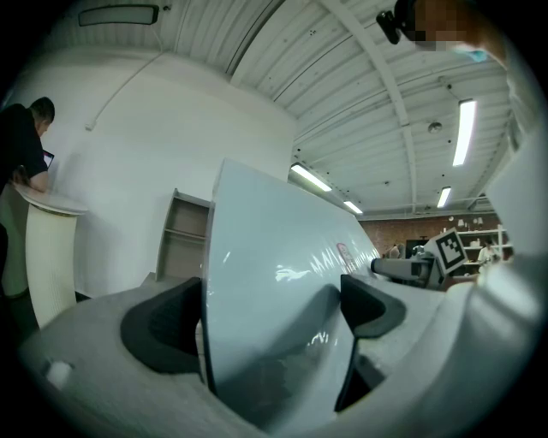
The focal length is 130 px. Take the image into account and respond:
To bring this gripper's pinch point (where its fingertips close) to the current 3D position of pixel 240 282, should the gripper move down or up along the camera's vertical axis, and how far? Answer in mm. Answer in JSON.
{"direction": "up", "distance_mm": 19}

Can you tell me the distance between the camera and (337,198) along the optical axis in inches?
151.53

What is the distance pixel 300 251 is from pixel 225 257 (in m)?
0.057

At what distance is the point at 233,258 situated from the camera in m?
0.069

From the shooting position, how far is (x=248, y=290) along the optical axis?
6.3cm

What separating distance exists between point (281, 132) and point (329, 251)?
5.690 ft

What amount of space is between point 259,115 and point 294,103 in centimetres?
61.6

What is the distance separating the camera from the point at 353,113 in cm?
133.5

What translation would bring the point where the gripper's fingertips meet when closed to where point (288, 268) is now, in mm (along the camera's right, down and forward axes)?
(2, -18, -25)

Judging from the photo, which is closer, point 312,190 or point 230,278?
point 230,278

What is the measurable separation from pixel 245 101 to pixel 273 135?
53.4 cm

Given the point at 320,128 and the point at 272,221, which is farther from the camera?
the point at 320,128

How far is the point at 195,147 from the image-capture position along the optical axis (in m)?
0.894

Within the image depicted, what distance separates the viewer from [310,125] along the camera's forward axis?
174.1 cm

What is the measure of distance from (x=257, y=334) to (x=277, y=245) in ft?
0.185

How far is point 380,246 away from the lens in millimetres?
3854

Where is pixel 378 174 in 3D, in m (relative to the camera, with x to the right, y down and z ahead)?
(2.338, -0.971, 2.360)

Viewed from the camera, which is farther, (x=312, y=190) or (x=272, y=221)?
(x=312, y=190)

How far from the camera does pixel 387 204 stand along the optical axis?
3.501 metres

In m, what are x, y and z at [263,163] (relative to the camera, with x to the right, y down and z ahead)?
(-0.114, -0.549, 1.264)

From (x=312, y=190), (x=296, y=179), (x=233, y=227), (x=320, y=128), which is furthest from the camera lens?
(x=312, y=190)

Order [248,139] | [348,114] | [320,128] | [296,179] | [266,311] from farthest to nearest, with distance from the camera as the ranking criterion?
[296,179] > [320,128] > [348,114] > [248,139] > [266,311]

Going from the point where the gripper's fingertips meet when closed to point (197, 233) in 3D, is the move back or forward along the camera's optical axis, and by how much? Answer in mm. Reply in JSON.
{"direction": "forward", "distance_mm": 772}

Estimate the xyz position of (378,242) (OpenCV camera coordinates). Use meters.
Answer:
(3.797, 0.930, 3.965)

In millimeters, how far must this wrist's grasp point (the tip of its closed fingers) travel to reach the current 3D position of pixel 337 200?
4501

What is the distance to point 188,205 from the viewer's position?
856 millimetres

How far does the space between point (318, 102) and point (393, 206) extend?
423.0 centimetres
